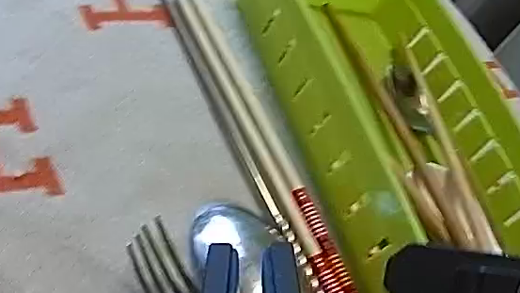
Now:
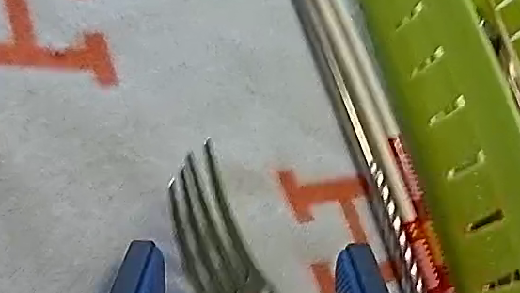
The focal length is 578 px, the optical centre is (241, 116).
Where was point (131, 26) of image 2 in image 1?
[69, 147]
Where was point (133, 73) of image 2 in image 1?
[74, 182]
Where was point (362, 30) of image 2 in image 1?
[268, 103]
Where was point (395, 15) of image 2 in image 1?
[292, 86]
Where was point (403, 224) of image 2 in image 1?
[309, 259]
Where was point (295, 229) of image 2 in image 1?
hidden
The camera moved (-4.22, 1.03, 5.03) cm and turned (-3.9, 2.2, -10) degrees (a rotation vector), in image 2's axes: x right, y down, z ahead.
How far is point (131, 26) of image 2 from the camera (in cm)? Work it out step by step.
In image 1: (69, 147)
Lens distortion: too large to triangulate
Depth: about 15.9 cm
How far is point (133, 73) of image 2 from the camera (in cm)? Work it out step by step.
In image 1: (74, 182)
Lens distortion: too large to triangulate
Depth: about 15.2 cm
